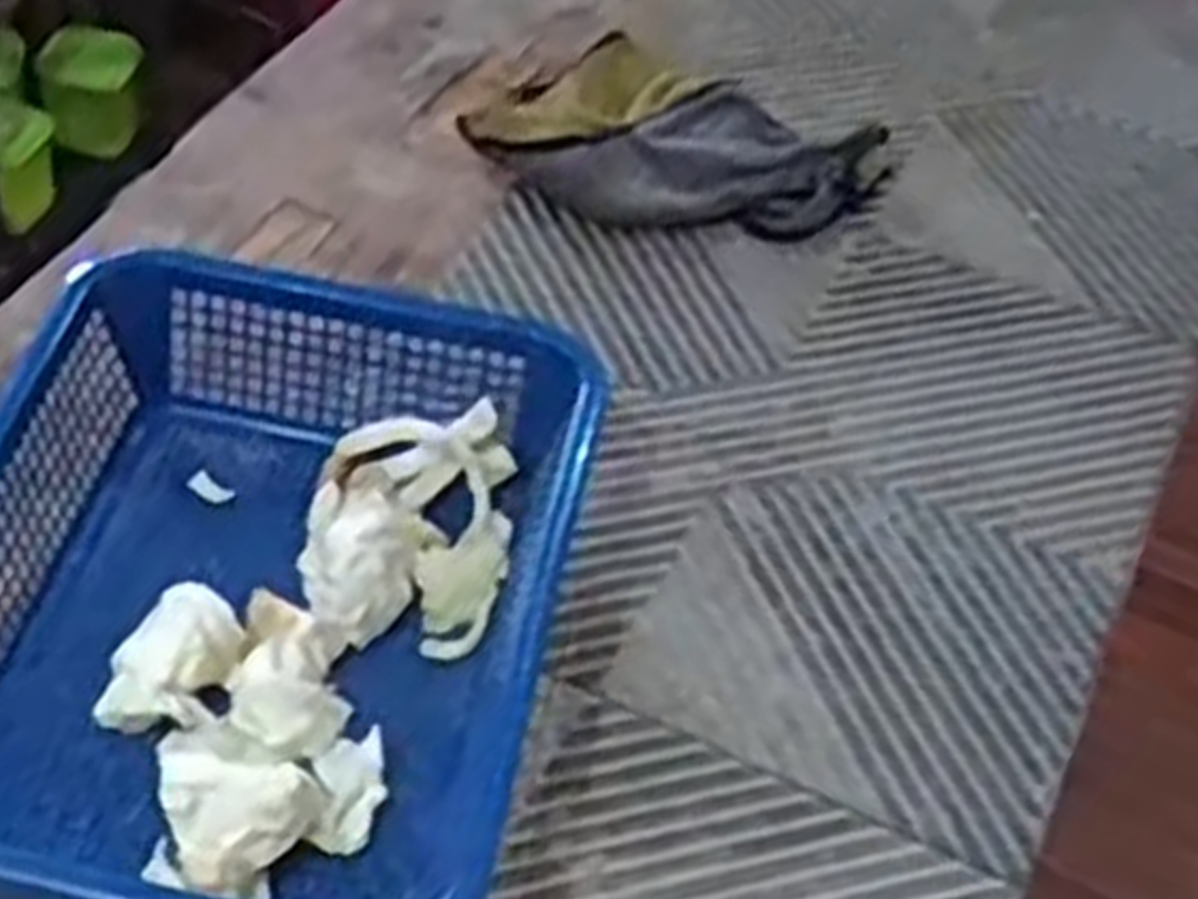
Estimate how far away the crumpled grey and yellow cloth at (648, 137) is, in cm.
96.5
